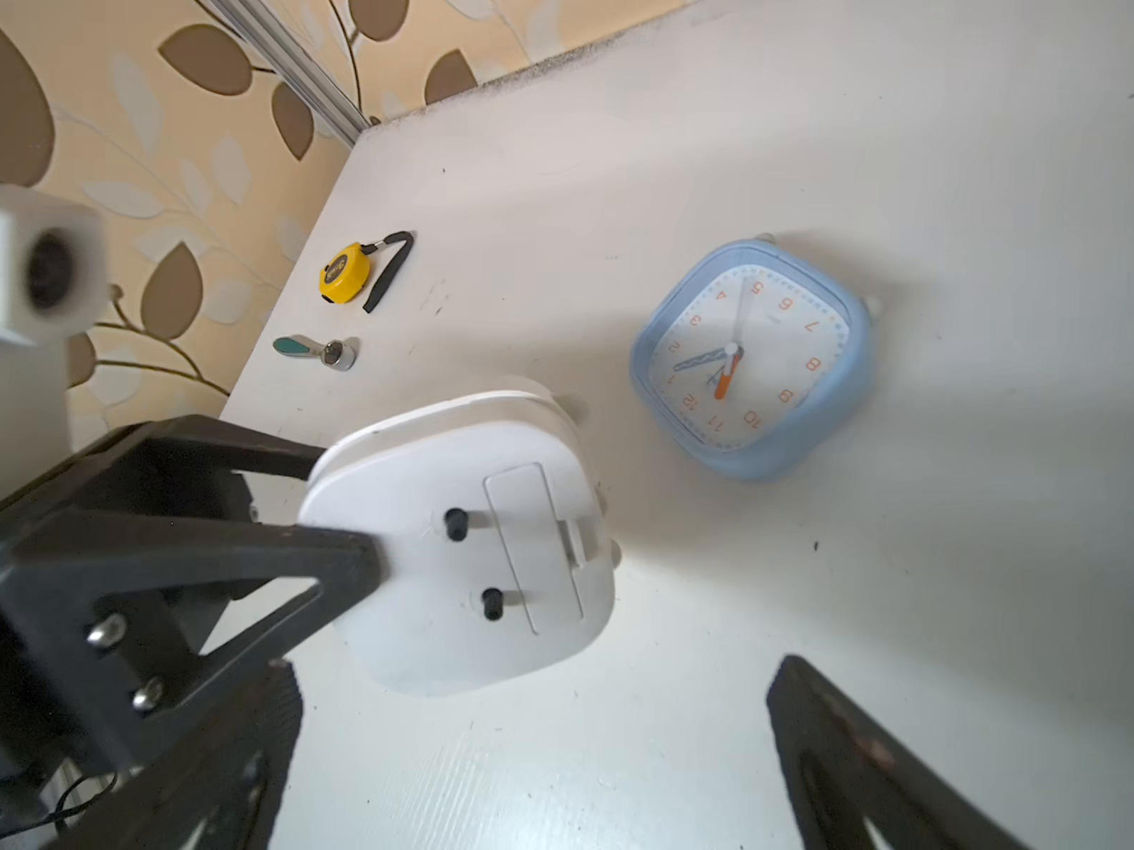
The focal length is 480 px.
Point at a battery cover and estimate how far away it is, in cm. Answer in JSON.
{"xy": [534, 545], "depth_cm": 13.9}
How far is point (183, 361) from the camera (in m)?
0.601
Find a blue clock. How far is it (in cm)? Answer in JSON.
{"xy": [749, 360], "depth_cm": 21.7}
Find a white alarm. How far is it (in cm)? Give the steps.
Position in the image: (460, 545)
Endpoints: (417, 408), (502, 680)
Apparent size = √((502 - 417)² + (680 - 408)²) = 285 px
Physical size ≈ 8.7 cm
Depth = focal length × physical size / apparent size = 480 × 8.7 / 285 = 14.7 cm
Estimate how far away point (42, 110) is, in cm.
47.9
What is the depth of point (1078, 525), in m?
0.167
